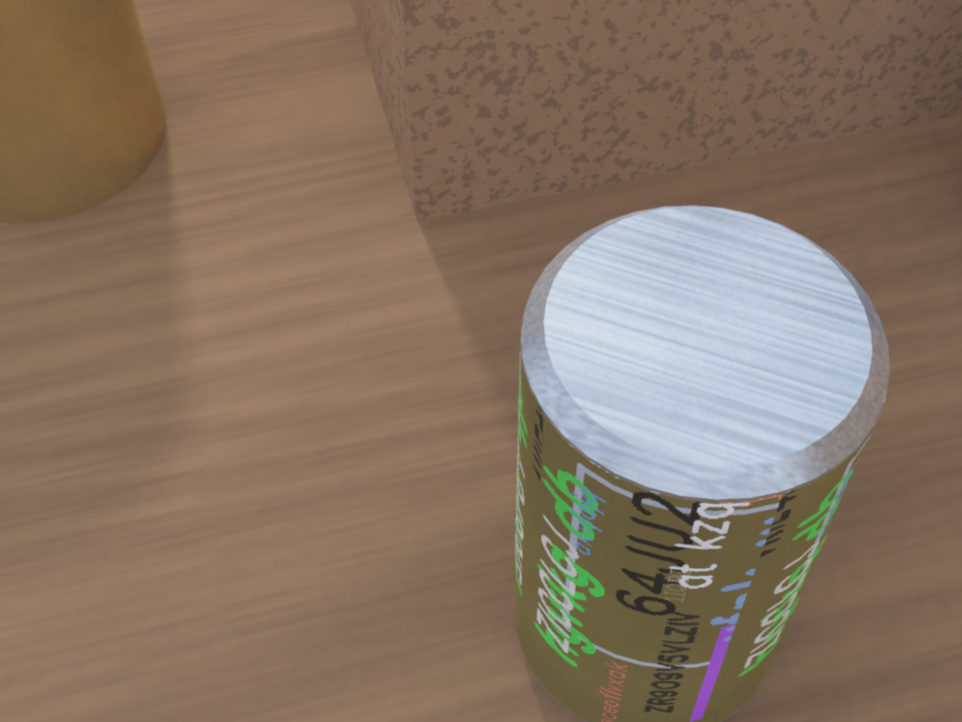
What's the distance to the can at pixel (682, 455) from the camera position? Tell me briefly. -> 8.3 inches, roughly.
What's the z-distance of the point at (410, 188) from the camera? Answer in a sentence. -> That's 15.9 inches.
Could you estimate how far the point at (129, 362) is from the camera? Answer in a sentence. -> It's about 14.8 inches away.
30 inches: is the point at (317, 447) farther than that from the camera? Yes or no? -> no
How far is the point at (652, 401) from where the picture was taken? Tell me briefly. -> Estimated at 8.6 inches.
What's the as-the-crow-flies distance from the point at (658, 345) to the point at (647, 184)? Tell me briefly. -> Roughly 7.9 inches.
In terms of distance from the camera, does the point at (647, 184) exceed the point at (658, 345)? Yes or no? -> yes
